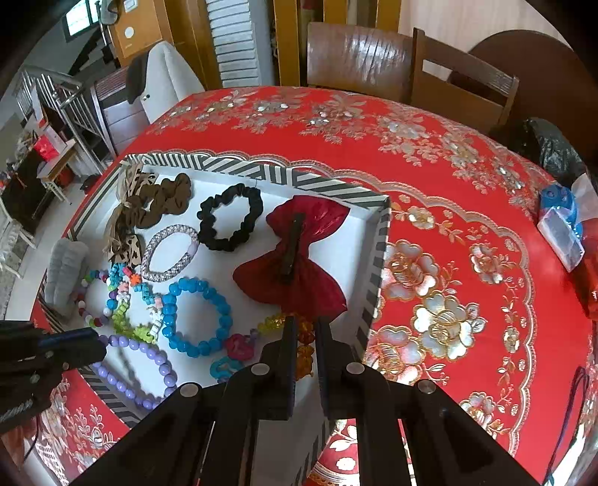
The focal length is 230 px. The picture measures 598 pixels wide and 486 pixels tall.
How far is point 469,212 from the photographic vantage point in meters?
0.20

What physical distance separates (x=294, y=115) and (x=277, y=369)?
13.17 inches

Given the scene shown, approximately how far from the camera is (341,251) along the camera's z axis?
0.18 metres

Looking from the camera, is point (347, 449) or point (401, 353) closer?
point (347, 449)

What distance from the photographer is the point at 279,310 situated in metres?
0.16

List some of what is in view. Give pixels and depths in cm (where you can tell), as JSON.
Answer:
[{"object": "red bow clip", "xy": [295, 254], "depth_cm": 16.1}, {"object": "black scrunchie", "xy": [230, 217], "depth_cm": 20.0}, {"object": "blue bead bracelet", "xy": [198, 318]}, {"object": "silver bangle", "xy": [168, 252]}, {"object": "brown scrunchie", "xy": [164, 202], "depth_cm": 19.3}]

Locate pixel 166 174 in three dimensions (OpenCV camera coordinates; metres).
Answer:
(-0.165, -0.111, 0.231)

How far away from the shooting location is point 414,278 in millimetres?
173

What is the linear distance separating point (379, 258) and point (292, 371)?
0.316 ft

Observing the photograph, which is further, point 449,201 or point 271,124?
point 271,124

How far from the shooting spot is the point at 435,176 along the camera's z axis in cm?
23.0

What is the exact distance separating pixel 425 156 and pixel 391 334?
237mm

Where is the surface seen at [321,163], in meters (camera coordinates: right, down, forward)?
(0.022, -0.111, 0.235)

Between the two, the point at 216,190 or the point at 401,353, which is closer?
the point at 401,353

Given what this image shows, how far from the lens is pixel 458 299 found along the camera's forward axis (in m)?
0.16

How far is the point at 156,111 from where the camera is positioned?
0.54 metres

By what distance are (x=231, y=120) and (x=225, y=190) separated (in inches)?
7.39

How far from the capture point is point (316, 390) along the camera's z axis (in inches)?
5.36
